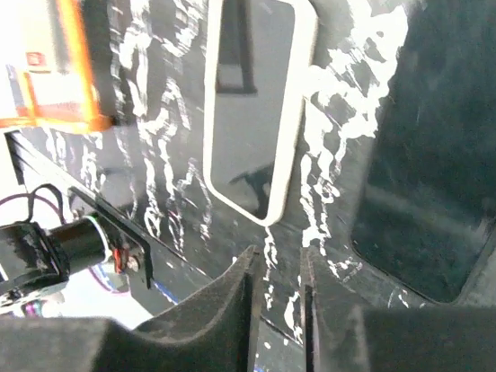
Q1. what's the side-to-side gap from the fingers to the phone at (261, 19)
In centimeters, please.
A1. Left 1.3 cm

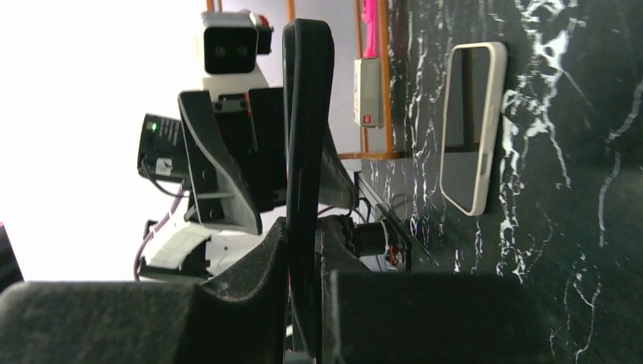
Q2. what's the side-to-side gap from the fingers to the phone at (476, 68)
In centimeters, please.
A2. Right 14.1 cm

